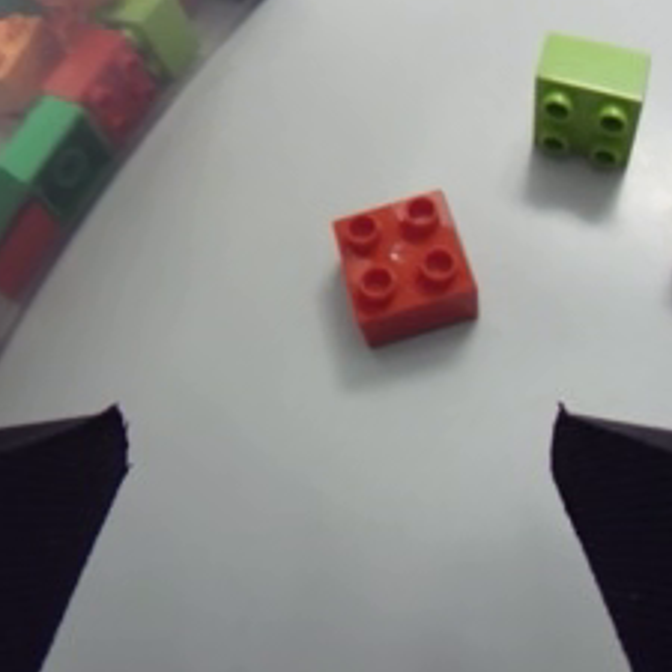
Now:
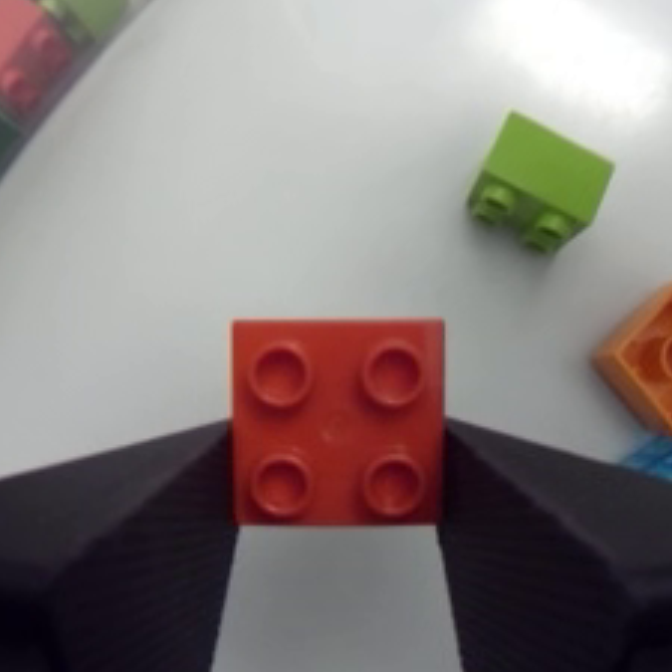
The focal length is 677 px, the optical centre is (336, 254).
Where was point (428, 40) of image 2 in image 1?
[468, 31]
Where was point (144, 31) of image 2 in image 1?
[218, 71]
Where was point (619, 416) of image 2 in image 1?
out of view
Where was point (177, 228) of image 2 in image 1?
[268, 213]
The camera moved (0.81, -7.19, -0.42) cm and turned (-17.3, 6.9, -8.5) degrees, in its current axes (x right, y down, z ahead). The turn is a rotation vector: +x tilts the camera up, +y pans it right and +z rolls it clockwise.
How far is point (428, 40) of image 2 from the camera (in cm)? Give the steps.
Match in image 1: (468, 31)
Lens distortion: too large to triangulate
Depth by eye ~ 20.8 cm
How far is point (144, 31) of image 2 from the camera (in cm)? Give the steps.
Match in image 1: (218, 71)
Lens distortion: too large to triangulate
Depth by eye ~ 21.4 cm
